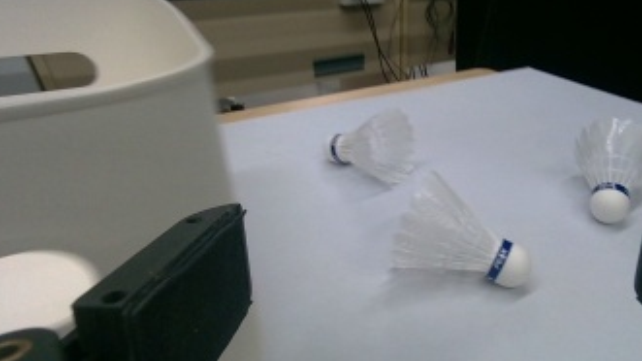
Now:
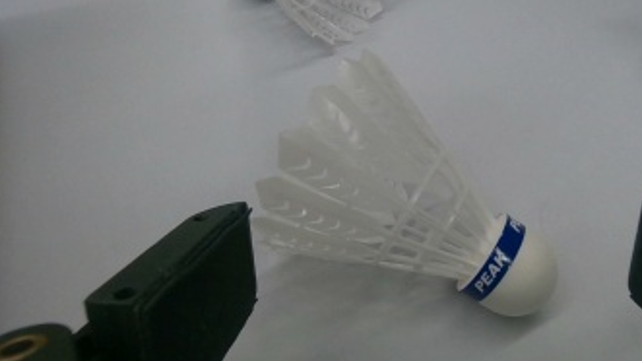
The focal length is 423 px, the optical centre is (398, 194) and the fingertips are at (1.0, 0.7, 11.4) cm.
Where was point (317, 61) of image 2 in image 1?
[382, 193]
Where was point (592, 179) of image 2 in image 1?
[543, 237]
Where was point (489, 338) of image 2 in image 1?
[502, 302]
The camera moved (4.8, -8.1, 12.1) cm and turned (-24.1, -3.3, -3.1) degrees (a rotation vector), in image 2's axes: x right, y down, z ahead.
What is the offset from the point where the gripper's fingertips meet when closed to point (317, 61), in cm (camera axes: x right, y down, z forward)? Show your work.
Same point in image 1: (382, 193)
Lens distortion: small
Corrected for the turn = (382, 193) rotated by (24.1, 3.3, 3.1) degrees = (412, 3)
Disparity in x = 412 - 317 = 95 px
Pixels from centre = 412 - 398 = 14 px
Depth = (focal length * move right - pixels from centre * move ahead) / disparity = (423 * 4.8 - 14 * 12.1) / 95 = (2030.4 - 169.4) / 95 = 1861 / 95 = 19.6 cm
Right of the camera = (x - centre x) * depth / focal length = (317 - 398) * 19.6 / 423 = -3.8 cm
Down from the camera = (y - centre y) * depth / focal length = (61 - 194) * 19.6 / 423 = -6.2 cm
Offset = (right, down, depth) - fingertips = (-3.8, -6.2, 19.6) - (1.0, 0.7, 11.4) = (-4.8, -6.9, 8.2) cm
Would the fingertips close on that exact spot? no
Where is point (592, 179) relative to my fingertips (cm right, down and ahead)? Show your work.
Same point in image 1: (543, 237)
Lens distortion: small
Corrected for the turn = (543, 237) rotated by (24.1, 3.3, 3.1) degrees = (581, 62)
Disparity in y = 62 - 179 = -117 px
Pixels from centre = 62 - 194 = -132 px
Depth = (focal length * move down - pixels from centre * move ahead) / disparity = (423 * (-8.1) - (-132) * 12.1) / (-117) = (-3426.3 - (-1597.2)) / (-117) = -1829.1 / (-117) = 15.6 cm
Right of the camera = (x - centre x) * depth / focal length = (592 - 398) * 15.6 / 423 = 7.2 cm
Down from the camera = (y - centre y) * depth / focal length = (179 - 194) * 15.6 / 423 = -0.6 cm
Offset = (right, down, depth) - fingertips = (7.2, -0.6, 15.6) - (1.0, 0.7, 11.4) = (6.2, -1.3, 4.2) cm
Would the fingertips close on that exact spot? no
